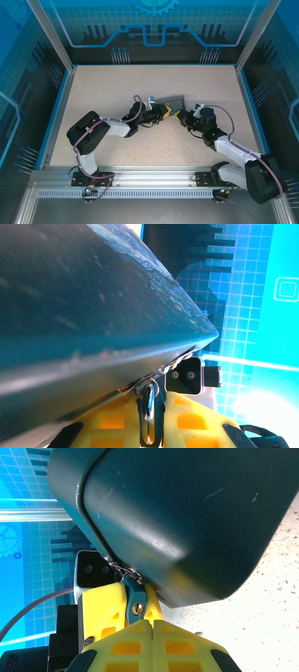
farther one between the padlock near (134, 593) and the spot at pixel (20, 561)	spot at pixel (20, 561)
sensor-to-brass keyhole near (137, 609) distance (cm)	11.5
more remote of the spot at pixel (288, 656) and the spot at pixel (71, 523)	spot at pixel (71, 523)
